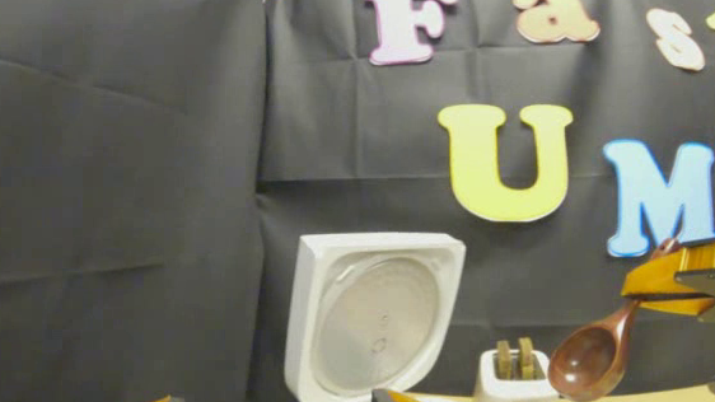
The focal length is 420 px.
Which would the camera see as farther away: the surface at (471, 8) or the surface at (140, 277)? surface at (471, 8)
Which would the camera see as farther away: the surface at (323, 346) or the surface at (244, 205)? surface at (244, 205)
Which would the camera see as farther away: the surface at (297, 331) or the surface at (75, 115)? surface at (75, 115)
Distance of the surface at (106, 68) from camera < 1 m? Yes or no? Yes.
